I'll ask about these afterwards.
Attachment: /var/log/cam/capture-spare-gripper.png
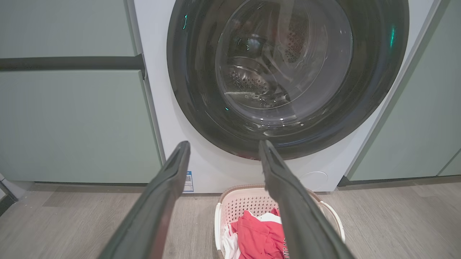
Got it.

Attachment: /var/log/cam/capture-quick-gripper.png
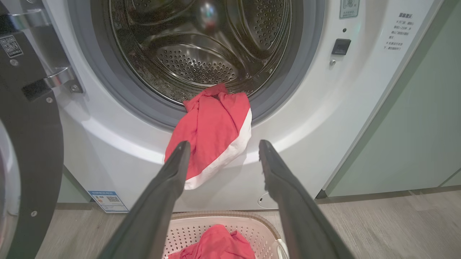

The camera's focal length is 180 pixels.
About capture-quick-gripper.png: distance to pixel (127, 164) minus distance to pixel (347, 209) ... -8.0 inches
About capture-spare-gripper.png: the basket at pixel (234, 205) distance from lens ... 21.5 inches
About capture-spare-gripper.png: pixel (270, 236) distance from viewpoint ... 18.5 inches
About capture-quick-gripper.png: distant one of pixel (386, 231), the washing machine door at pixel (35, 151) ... pixel (386, 231)
